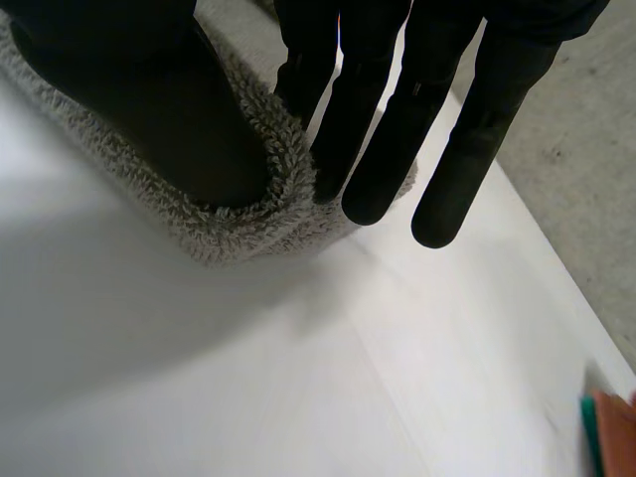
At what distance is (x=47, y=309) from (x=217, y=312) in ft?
0.175

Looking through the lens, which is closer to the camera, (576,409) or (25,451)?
(25,451)

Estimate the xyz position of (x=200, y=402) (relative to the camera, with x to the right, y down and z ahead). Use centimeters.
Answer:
(-3.7, 5.4, 12.5)

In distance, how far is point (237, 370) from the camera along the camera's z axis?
0.139m

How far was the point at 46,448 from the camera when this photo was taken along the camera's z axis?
0.320 ft

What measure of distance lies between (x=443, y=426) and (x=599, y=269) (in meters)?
0.522

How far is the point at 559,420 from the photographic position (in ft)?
0.992

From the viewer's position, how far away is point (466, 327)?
27.1 centimetres

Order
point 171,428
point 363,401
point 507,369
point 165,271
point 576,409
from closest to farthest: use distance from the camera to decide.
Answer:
point 171,428 → point 165,271 → point 363,401 → point 507,369 → point 576,409

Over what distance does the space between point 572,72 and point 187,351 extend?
66.0cm

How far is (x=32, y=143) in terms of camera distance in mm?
131

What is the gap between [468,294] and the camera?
0.299 metres

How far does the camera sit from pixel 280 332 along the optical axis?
16.0 centimetres

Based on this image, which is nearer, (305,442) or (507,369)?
(305,442)

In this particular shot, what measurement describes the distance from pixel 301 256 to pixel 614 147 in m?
0.573

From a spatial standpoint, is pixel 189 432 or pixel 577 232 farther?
pixel 577 232

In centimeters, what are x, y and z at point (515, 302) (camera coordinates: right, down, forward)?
(18.6, 6.2, 36.1)

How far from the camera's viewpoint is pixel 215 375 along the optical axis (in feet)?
0.435

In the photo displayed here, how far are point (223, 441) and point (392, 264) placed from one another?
151 millimetres

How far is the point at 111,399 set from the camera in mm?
110

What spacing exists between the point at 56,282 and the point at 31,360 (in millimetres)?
23

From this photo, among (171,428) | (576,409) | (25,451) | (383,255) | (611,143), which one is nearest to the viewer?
(25,451)

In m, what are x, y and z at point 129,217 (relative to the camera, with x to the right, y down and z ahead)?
(-0.066, -0.007, 0.140)
